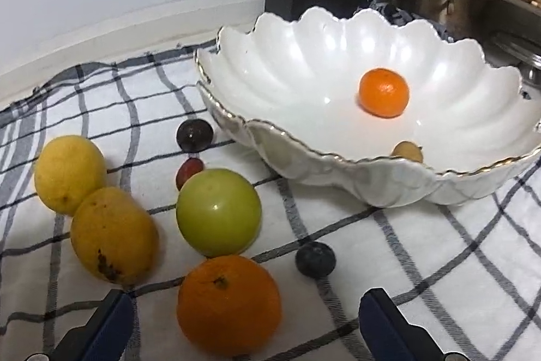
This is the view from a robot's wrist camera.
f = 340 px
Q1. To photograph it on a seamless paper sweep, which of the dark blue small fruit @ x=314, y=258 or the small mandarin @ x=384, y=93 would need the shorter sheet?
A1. the dark blue small fruit

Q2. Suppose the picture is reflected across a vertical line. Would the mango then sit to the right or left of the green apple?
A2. right

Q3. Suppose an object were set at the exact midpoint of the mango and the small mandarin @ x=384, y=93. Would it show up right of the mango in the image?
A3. yes

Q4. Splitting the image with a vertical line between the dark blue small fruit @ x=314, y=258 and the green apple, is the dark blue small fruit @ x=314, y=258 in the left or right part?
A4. right

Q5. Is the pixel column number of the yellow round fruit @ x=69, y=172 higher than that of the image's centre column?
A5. no

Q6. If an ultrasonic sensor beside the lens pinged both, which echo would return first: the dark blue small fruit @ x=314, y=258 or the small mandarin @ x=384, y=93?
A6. the dark blue small fruit

